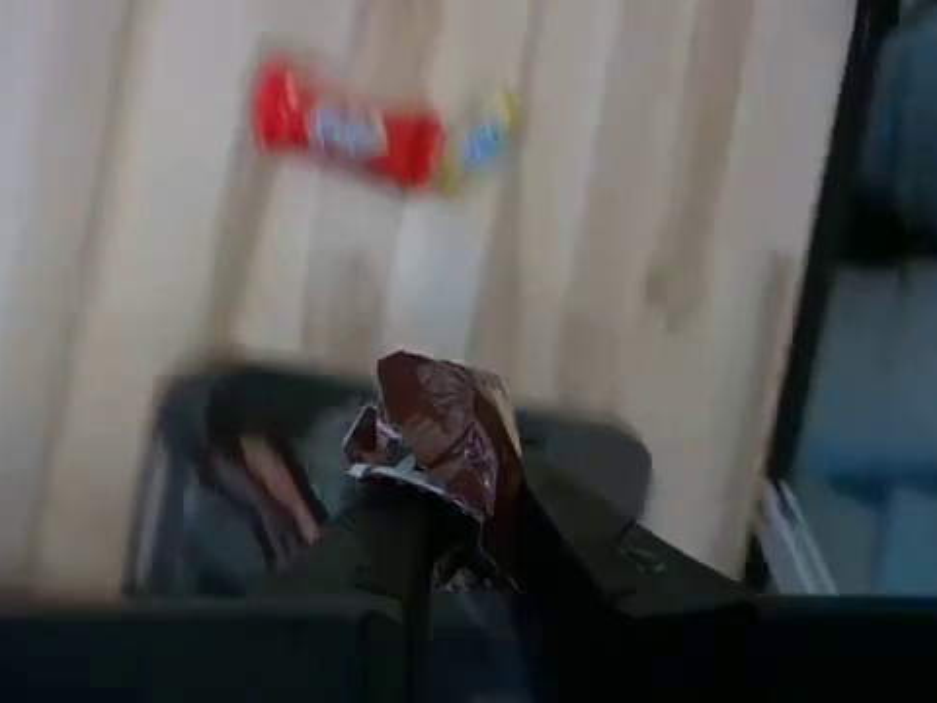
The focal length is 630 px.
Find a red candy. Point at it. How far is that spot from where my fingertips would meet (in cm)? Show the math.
Where the fingertips would meet: at (466, 468), depth ≈ 11.0 cm
Red candy: at (387, 139), depth ≈ 29.2 cm
Forward = object depth - fingertip depth = 29.2 - 11.0 = 18.2 cm
Right of the fingertips ≈ -2.0 cm
Down from the fingertips ≈ -12.0 cm
Total distance = √(forward² + right² + down²) = √(18.2² + (-2.0)² + (-12.0)²) = 21.9 cm
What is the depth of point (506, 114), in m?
0.312
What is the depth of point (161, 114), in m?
0.287
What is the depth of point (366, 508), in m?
0.079
